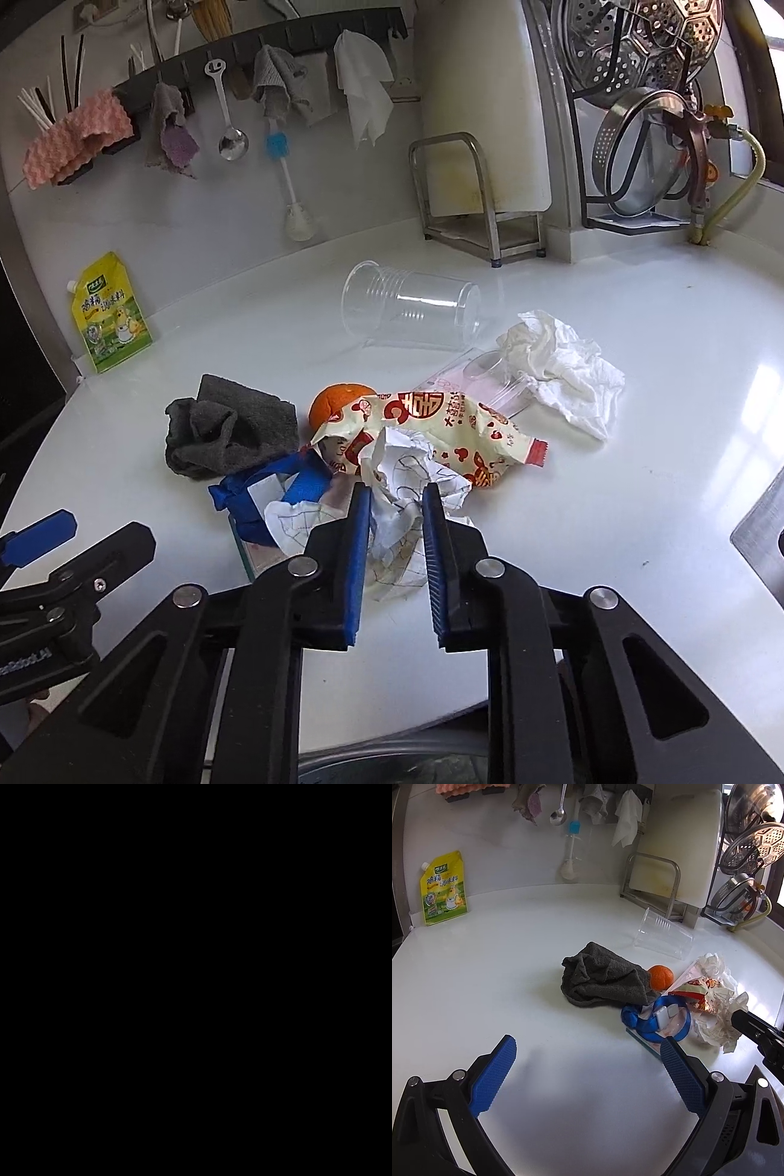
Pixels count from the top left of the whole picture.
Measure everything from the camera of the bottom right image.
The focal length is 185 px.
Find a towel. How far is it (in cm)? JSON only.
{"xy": [604, 980], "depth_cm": 18.1}
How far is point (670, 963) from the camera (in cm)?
29.1
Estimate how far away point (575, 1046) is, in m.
0.160
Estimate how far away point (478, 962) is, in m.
0.234
